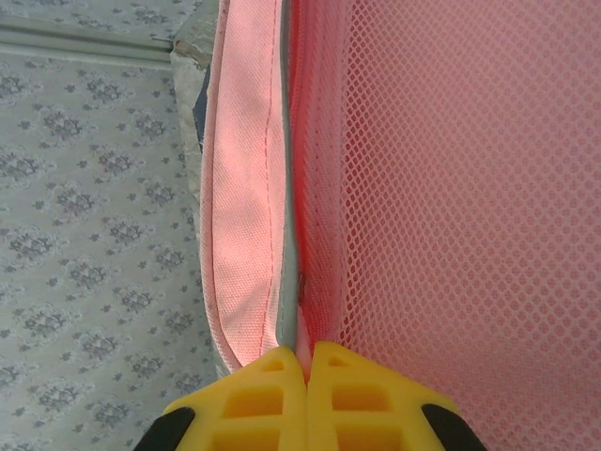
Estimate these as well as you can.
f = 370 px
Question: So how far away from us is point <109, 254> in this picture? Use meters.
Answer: 0.589 m.

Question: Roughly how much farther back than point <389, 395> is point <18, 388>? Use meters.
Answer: 0.450 m.

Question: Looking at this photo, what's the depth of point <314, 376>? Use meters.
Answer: 0.074 m.

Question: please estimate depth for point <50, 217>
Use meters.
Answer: 0.541 m.

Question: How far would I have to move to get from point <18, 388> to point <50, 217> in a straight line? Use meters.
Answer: 0.247 m.

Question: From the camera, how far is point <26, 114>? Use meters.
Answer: 0.525 m.

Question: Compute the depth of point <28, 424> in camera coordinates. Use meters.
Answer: 0.524 m.

